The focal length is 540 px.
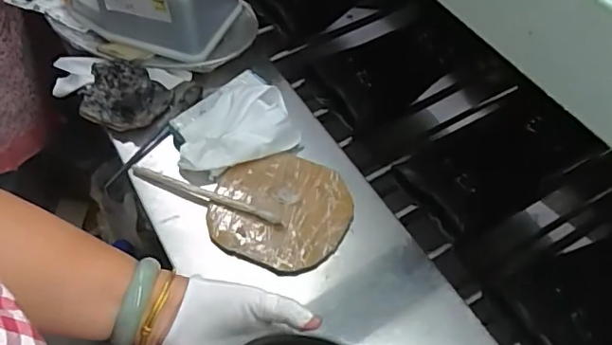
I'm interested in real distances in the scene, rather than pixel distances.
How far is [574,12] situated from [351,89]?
44.6cm

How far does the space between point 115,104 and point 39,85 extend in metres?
0.497

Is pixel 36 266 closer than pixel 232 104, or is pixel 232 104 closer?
pixel 36 266

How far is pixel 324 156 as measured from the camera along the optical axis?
0.667 meters

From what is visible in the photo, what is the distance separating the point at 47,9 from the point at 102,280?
22.13 inches

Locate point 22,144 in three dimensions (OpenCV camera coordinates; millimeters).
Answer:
(-549, -54, 1054)

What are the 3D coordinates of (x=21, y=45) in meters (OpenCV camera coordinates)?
(-0.538, -0.241, 1.029)

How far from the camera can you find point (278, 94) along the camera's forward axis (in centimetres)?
69.1

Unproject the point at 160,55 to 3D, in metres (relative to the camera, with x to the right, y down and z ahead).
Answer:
(-0.201, -0.161, 0.752)

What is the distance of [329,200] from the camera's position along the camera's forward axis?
62.3 cm

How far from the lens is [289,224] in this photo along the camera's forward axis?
607 mm

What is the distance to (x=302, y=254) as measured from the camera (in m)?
0.582

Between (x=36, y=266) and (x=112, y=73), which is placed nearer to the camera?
(x=36, y=266)

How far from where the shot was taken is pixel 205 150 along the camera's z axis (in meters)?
0.641

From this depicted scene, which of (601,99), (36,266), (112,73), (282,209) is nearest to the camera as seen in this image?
(601,99)

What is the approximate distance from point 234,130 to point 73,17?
349mm

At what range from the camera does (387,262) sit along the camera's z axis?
592mm

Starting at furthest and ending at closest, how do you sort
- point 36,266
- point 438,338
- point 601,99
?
point 438,338
point 36,266
point 601,99

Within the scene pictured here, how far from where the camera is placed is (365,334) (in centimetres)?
55.0

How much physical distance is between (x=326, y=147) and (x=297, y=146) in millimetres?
37

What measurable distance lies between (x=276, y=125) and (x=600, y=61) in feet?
1.282

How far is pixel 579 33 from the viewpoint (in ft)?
1.095
